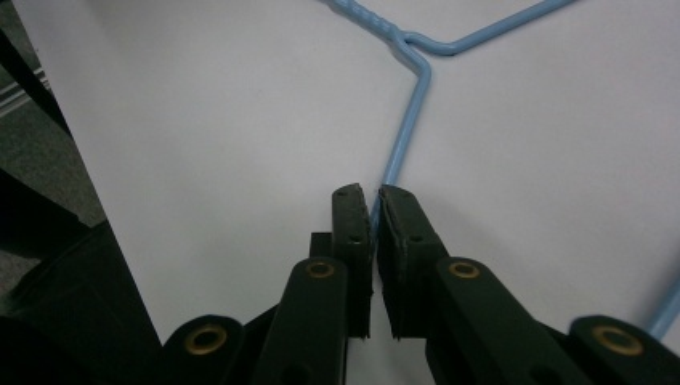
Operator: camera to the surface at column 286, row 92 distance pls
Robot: About 135 mm.
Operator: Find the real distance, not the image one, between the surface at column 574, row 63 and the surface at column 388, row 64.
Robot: It's about 67 mm.
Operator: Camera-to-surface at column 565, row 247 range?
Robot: 104 mm, roughly.
